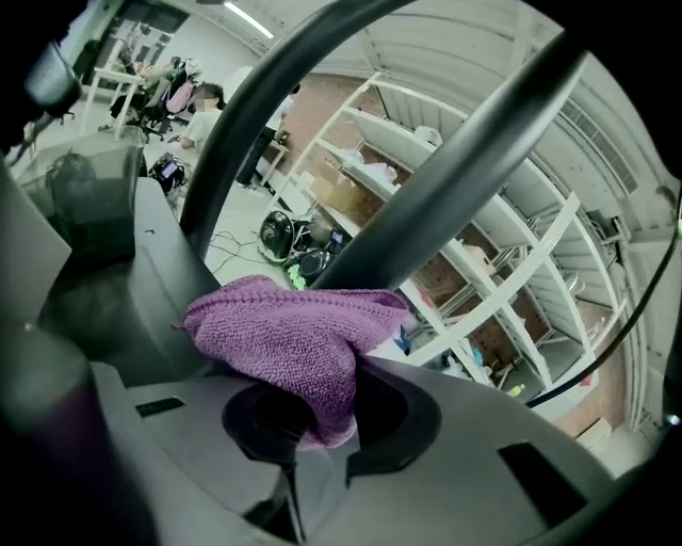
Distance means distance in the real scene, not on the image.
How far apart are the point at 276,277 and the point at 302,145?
94.76 inches

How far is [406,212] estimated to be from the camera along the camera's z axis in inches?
3.52

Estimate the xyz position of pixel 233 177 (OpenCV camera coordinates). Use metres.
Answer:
(-0.121, -0.112, 0.153)

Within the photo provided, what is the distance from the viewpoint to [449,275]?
4.703 feet

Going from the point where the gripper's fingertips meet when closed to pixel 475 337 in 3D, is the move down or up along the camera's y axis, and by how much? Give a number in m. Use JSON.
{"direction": "down", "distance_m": 0.613}

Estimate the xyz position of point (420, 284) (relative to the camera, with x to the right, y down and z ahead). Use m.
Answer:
(0.885, 0.117, 1.594)

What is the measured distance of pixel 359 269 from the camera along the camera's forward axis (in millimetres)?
106

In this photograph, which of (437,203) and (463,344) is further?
(463,344)

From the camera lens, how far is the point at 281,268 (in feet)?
4.334

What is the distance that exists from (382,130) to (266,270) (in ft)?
5.109

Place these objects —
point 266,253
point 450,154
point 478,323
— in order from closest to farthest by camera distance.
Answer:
point 450,154 < point 478,323 < point 266,253

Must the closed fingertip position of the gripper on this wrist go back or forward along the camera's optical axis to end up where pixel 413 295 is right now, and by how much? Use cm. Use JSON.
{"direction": "forward", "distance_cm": 91.3}

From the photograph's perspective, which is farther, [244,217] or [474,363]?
[244,217]

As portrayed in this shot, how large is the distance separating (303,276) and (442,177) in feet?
3.509

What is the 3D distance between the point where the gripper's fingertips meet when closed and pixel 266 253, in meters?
1.194

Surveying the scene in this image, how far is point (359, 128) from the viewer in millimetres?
1416

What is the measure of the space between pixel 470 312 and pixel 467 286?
629mm

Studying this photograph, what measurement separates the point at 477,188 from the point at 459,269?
1.652 m

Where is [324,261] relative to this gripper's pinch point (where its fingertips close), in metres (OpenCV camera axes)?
(-0.080, -0.132, 1.000)

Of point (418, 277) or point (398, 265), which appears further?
point (418, 277)

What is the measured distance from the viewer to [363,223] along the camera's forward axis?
1858mm

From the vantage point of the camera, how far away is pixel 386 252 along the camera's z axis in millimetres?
97

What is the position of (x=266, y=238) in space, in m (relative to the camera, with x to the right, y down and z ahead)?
(-0.511, -0.255, 1.108)

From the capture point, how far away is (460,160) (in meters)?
0.069

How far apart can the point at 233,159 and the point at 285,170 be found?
2.949 m

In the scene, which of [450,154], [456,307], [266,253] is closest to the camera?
[450,154]

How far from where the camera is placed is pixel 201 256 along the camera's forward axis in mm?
195
